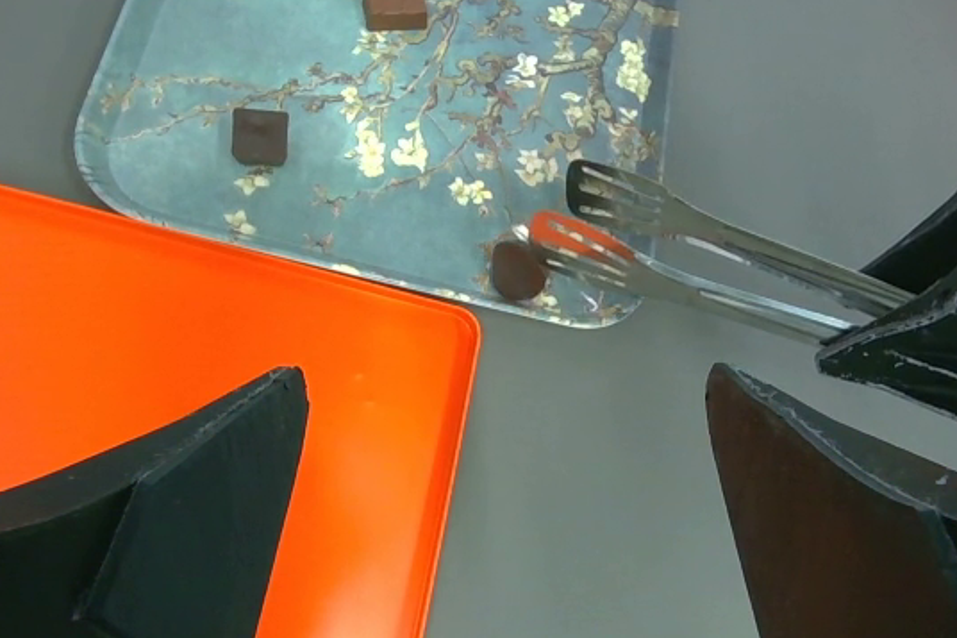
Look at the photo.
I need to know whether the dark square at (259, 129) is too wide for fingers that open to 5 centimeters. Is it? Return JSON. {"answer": false}
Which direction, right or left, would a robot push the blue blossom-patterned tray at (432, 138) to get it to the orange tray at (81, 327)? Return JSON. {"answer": "left"}
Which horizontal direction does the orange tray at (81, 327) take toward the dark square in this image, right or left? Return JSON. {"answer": "right"}
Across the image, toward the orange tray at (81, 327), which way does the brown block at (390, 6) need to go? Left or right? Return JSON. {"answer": "left"}
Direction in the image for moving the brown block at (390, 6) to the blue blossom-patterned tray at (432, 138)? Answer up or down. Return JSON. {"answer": "down"}
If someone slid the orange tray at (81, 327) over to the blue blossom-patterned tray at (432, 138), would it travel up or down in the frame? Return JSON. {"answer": "up"}
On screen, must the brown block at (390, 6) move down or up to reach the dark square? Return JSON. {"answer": "down"}
